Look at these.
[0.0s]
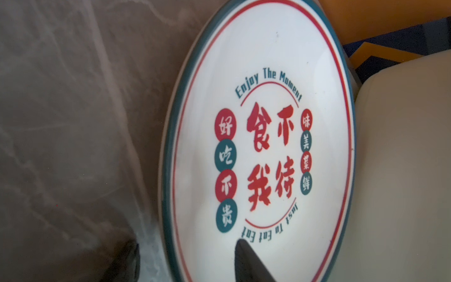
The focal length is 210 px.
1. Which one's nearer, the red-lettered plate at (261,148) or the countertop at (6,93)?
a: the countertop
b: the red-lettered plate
a
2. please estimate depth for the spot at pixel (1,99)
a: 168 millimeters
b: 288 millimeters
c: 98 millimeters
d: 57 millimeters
d
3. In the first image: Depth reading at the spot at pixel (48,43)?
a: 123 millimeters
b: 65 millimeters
b
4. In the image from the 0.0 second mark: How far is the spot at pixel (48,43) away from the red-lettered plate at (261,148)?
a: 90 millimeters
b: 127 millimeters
b
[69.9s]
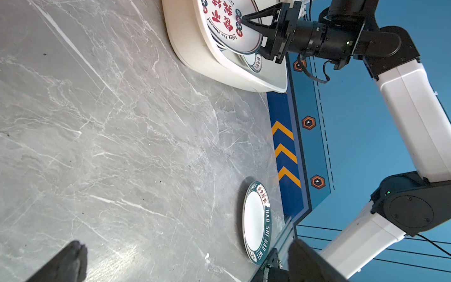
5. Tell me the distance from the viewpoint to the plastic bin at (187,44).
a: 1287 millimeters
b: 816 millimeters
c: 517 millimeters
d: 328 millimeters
d
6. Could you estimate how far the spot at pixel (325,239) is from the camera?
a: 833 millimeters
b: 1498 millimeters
a
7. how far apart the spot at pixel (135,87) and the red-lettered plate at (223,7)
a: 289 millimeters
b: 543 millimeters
a
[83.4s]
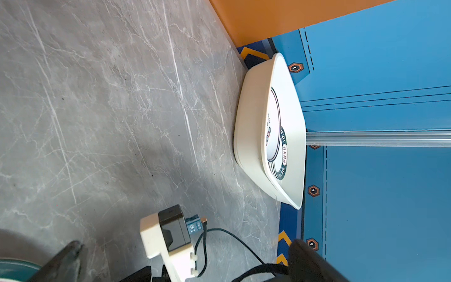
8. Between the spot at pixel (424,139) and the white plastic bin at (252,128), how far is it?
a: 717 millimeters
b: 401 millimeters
a
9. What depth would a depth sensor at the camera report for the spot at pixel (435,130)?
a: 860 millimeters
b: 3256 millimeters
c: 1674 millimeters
a
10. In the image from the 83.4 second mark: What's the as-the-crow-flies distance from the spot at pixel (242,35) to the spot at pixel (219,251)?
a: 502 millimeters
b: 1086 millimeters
a
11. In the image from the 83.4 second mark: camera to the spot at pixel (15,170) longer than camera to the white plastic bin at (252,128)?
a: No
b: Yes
a
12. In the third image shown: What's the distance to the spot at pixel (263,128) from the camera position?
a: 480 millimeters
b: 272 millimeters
a
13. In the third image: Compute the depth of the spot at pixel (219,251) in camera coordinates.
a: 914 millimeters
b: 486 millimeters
b
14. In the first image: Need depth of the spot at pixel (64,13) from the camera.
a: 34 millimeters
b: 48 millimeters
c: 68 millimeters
c
